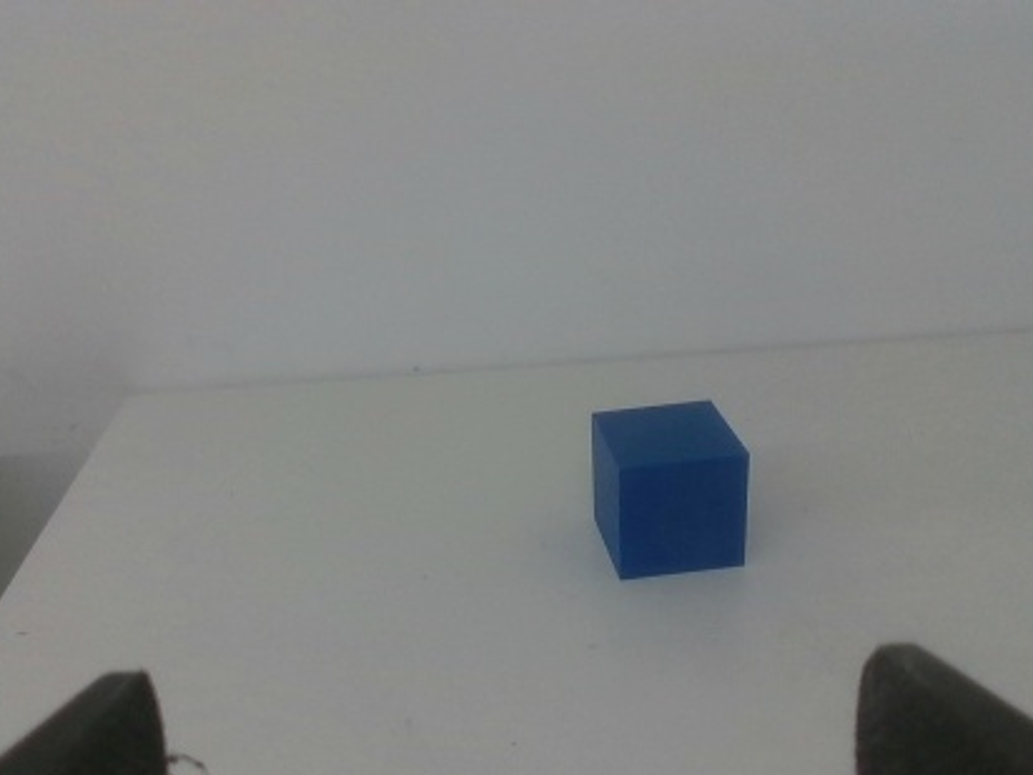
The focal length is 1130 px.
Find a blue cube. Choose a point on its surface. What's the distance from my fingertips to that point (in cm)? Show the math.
Where the fingertips would meet: at (531, 730), depth ≈ 11.9 cm
Blue cube: at (670, 460), depth ≈ 42.0 cm
Forward = object depth - fingertip depth = 42.0 - 11.9 = 30.1 cm
Right of the fingertips ≈ 6.1 cm
Down from the fingertips ≈ -2.7 cm
Straight-line distance = sqrt(forward^2 + right^2 + down^2) = sqrt(30.1^2 + 6.1^2 + (-2.7)^2) = 30.8 cm
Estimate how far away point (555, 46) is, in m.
0.574
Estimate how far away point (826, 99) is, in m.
0.586
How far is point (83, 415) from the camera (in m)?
0.670
